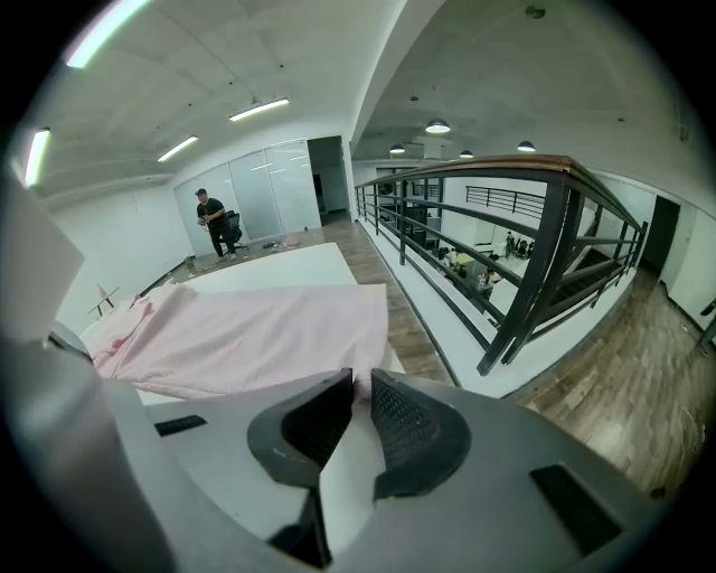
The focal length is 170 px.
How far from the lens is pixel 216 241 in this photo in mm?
2985

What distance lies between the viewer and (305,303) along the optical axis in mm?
189

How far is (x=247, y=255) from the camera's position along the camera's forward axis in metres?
3.11

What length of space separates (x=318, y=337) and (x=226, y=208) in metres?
5.49

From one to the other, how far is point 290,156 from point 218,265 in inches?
123.55

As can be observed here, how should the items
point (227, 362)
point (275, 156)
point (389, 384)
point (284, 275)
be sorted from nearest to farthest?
point (389, 384) < point (227, 362) < point (284, 275) < point (275, 156)

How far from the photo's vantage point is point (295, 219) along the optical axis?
4.23m

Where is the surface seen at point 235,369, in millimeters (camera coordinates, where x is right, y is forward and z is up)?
(-116, 126, -75)

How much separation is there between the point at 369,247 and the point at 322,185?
392.3cm

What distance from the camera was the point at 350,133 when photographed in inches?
123.19

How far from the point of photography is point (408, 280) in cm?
149.5

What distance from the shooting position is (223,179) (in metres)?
3.25

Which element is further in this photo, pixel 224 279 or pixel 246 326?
pixel 224 279

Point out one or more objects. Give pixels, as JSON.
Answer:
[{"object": "dark railing", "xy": [544, 263]}]

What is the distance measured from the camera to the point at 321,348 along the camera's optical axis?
0.461 feet

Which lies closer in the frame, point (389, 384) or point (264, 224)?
point (389, 384)

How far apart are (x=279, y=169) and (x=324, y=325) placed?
5.00m

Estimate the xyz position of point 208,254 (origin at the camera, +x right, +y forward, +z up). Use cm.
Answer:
(-446.7, 390.8, 100.3)
